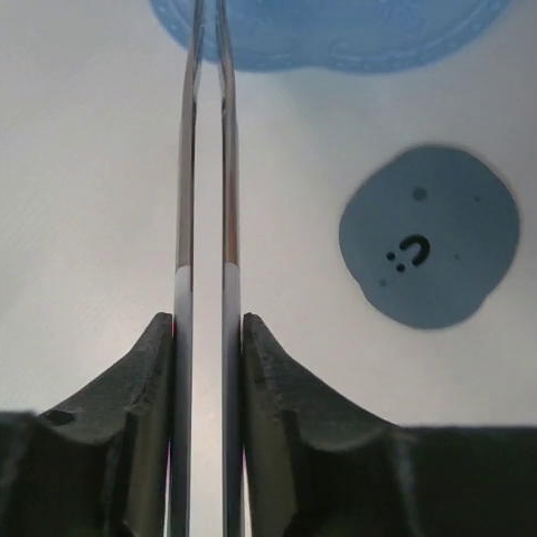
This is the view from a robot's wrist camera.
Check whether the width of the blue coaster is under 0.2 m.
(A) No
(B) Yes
(B)
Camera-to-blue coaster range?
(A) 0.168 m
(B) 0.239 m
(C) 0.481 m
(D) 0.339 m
(B)
